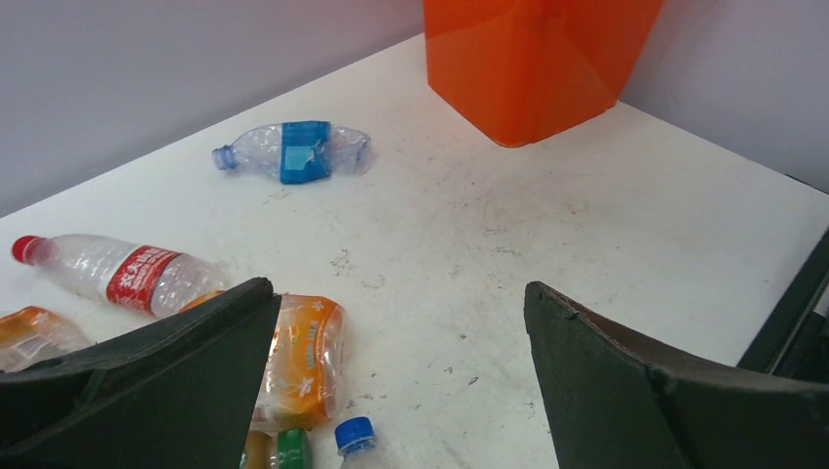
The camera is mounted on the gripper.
Q: Can you say whether moving the gripper left would take it away from the blue cap at (353, 436)?
A. No B. Yes
A: A.
Q: In the image, is the blue cap at (353, 436) down or up with respect to the orange bottle?
A. down B. up
A: A.
Q: To line up with the orange bottle, does the gripper go right or left?
A. left B. right
A: A.
